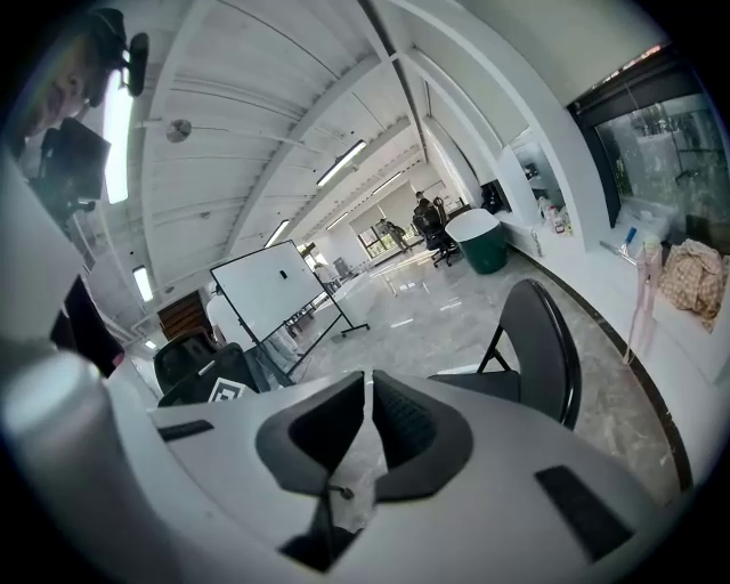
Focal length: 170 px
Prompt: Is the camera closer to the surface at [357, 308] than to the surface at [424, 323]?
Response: no

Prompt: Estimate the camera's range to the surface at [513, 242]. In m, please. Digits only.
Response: 1.75

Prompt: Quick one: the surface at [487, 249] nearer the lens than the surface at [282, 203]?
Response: yes

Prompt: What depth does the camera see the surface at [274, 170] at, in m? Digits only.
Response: 2.09

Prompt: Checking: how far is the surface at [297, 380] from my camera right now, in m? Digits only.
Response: 2.30

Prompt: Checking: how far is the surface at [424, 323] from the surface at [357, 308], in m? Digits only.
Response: 1.36

